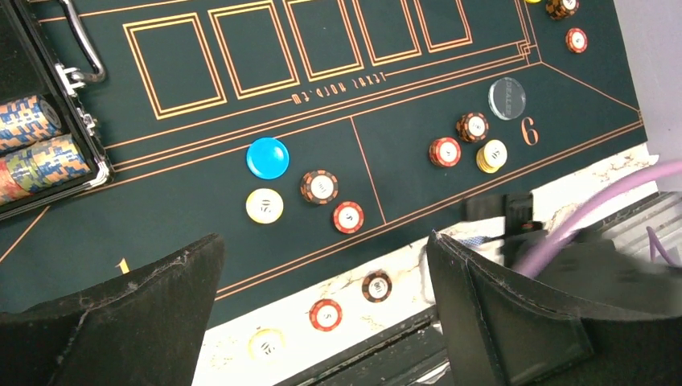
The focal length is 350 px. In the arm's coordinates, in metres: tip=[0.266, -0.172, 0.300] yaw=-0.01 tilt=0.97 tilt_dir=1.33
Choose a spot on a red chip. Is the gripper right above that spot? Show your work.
Red chip: at (325, 314)
Going straight down, the gripper lands at: (263, 226)
Gap right in the picture ≈ 0.077 m
Gap up in the picture ≈ -0.111 m
Picture right, in the arm's axes = (cos(yaw), sin(yaw)) = (cos(-0.01), sin(-0.01)) = (1.000, -0.010)
Picture up, in the arm's axes = (-sin(yaw), cos(yaw)) = (0.010, 1.000)
Move = gap right × picture right + gap up × picture up = 0.077 × (1.000, -0.010) + (-0.111) × (0.010, 1.000) = (0.076, -0.112) m
Target = tip + move = (0.266, -0.172) + (0.076, -0.112) = (0.342, -0.284) m
Distance to move = √(0.076² + (-0.112)²) = 0.135 m
Lined up (within 0.02 m)? 0.135 ≥ 0.02, so no
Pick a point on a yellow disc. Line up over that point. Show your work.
Yellow disc: at (264, 201)
Going straight down, the gripper lands at: (263, 226)
Gap right in the picture ≈ 0.000 m
Gap up in the picture ≈ 0.030 m
Picture right, in the arm's axes = (cos(yaw), sin(yaw)) = (cos(-0.01), sin(-0.01)) = (1.000, -0.010)
Picture up, in the arm's axes = (-sin(yaw), cos(yaw)) = (0.010, 1.000)
Move = gap right × picture right + gap up × picture up = 0.000 × (1.000, -0.010) + 0.030 × (0.010, 1.000) = (0.000, 0.030) m
Target = tip + move = (0.266, -0.172) + (0.000, 0.030) = (0.266, -0.142) m
Distance to move = √(0.000² + 0.030²) = 0.030 m
Lined up before the move (within 0.02 m)? 0.030 ≥ 0.02, so no
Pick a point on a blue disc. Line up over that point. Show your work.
Blue disc: at (266, 153)
Going straight down, the gripper lands at: (263, 226)
Gap right in the picture ≈ 0.002 m
Gap up in the picture ≈ 0.088 m
Picture right, in the arm's axes = (cos(yaw), sin(yaw)) = (cos(-0.01), sin(-0.01)) = (1.000, -0.010)
Picture up, in the arm's axes = (-sin(yaw), cos(yaw)) = (0.010, 1.000)
Move = gap right × picture right + gap up × picture up = 0.002 × (1.000, -0.010) + 0.088 × (0.010, 1.000) = (0.003, 0.088) m
Target = tip + move = (0.266, -0.172) + (0.003, 0.088) = (0.269, -0.084) m
Distance to move = √(0.003² + 0.088²) = 0.088 m
Lined up before the move (within 0.02 m)? 0.088 ≥ 0.02, so no
